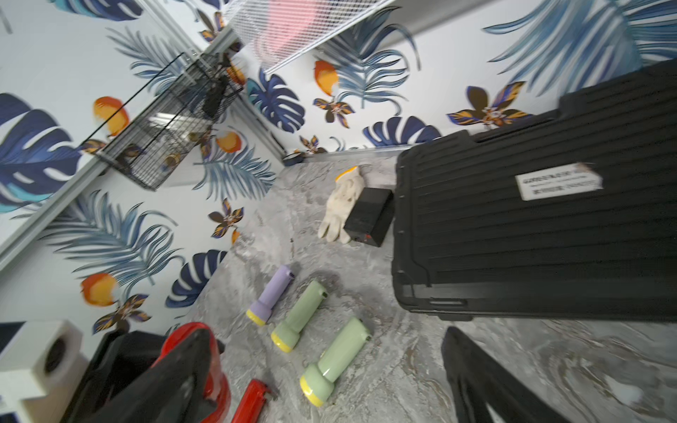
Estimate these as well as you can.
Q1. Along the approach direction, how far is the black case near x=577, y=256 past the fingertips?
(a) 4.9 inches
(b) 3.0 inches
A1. a

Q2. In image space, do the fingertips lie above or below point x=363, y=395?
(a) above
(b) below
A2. a

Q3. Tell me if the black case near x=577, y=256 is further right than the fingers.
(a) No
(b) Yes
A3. b

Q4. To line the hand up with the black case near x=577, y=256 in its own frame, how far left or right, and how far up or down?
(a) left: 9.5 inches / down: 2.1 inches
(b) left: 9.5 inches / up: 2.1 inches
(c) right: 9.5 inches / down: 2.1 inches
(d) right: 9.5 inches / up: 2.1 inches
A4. c

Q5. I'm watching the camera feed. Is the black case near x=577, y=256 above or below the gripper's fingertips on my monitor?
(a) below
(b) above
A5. b

